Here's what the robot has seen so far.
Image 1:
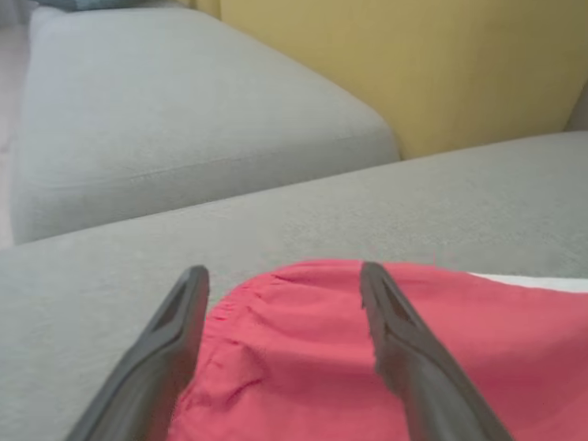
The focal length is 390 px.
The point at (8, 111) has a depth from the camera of 1472 millimeters.
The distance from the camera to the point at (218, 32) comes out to 1001 millimeters.
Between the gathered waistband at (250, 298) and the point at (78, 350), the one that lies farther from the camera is the point at (78, 350).
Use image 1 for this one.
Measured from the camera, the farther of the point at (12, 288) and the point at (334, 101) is the point at (334, 101).
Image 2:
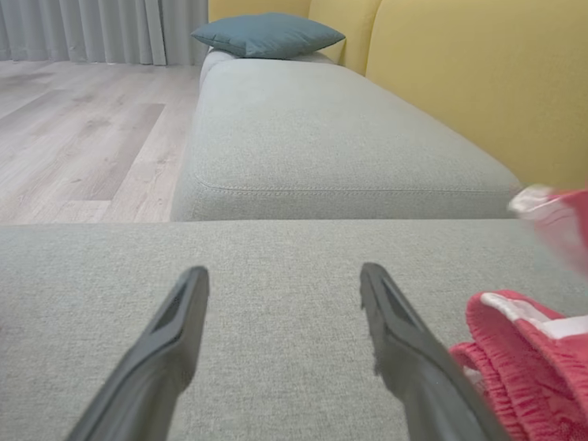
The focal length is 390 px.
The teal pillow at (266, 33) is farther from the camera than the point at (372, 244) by 1179 millimeters.
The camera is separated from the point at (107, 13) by 3126 millimeters.
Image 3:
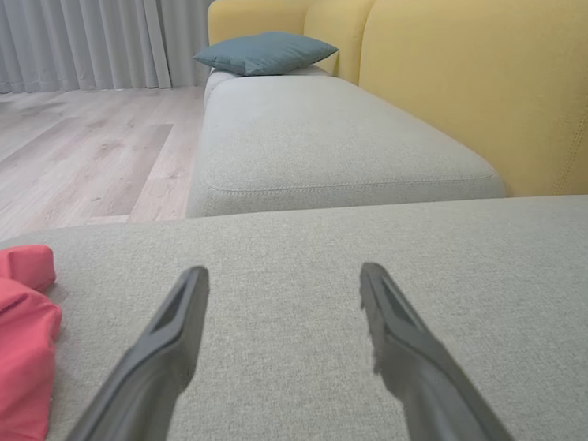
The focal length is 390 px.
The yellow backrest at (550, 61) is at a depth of 642 millimeters.
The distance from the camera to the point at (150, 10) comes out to 3233 millimeters.
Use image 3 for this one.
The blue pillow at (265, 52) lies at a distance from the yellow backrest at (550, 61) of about 1204 millimeters.
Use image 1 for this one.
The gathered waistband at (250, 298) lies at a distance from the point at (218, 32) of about 990 millimeters.
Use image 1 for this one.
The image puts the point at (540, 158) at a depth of 447 millimeters.
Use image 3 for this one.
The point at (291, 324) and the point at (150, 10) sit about 3676 millimeters from each other.
